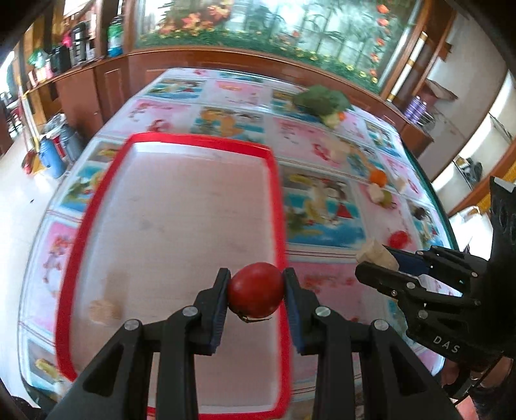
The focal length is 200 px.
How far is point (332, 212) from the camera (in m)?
0.26
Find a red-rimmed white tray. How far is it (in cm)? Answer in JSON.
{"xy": [180, 207], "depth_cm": 20.4}
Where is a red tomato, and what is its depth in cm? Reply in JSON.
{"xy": [257, 289], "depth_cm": 9.8}
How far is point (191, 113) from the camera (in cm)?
31.1
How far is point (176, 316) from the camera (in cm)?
7.2
